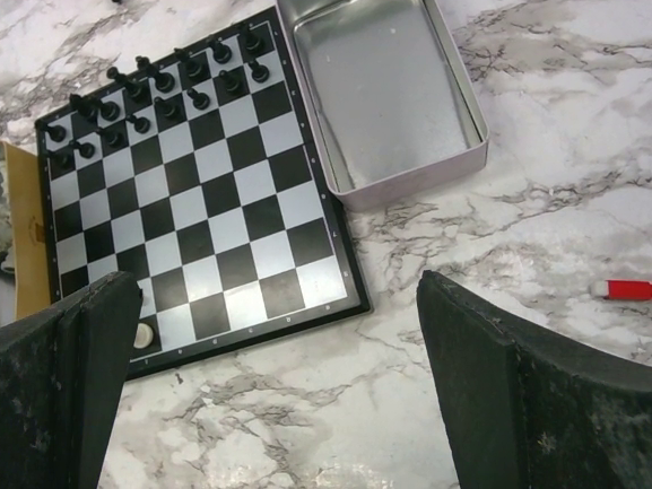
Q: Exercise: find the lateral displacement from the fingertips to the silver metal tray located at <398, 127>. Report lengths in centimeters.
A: right: 8.8 centimeters
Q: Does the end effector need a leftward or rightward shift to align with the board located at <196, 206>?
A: left
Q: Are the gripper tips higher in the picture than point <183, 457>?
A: yes
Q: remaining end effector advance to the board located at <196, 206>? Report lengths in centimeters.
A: 19.6 centimeters
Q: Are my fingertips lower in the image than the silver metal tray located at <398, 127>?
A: yes
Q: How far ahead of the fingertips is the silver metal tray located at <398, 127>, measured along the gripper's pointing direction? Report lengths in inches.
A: 8.8 inches
